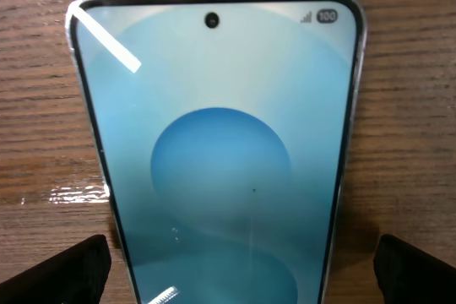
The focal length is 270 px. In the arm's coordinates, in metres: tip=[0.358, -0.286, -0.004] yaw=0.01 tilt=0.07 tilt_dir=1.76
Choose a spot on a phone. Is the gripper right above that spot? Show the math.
Phone: at (220, 79)
Spot straight below the gripper: (241, 248)
Offset right in the picture ≈ -0.006 m
Offset up in the picture ≈ 0.057 m
Picture right, in the arm's axes = (cos(yaw), sin(yaw)) = (cos(0.01), sin(0.01)) = (1.000, 0.010)
Picture up, in the arm's axes = (-sin(yaw), cos(yaw)) = (-0.010, 1.000)
Move = offset right · picture right + offset up · picture up = -0.006 · (1.000, 0.010) + 0.057 · (-0.010, 1.000) = (-0.007, 0.057) m
New position = tip + move = (0.358, -0.286) + (-0.007, 0.057) = (0.351, -0.229) m
Length of the move = √((-0.007)² + 0.057²) = 0.057 m
Lined up (within 0.02 m)? 0.057 ≥ 0.02, so no
